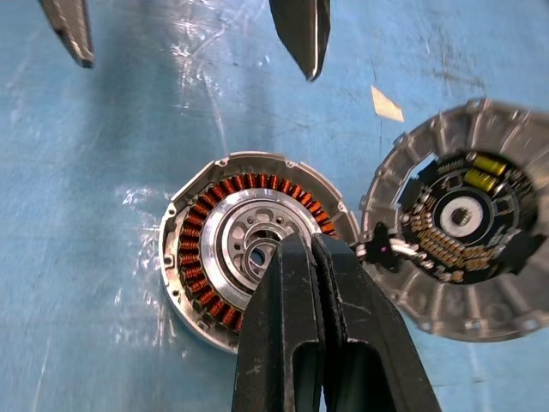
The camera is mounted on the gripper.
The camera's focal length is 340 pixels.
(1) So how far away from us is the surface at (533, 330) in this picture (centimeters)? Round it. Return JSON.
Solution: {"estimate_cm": 9}
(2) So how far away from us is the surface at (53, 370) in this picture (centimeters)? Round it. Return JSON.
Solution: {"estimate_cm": 13}
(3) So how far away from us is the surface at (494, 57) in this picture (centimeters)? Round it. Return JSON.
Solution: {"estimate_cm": 32}
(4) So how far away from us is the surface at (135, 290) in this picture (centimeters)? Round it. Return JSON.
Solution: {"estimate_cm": 15}
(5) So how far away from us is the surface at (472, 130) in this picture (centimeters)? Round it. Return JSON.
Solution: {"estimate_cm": 12}
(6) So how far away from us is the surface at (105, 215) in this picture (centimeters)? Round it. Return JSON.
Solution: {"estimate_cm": 16}
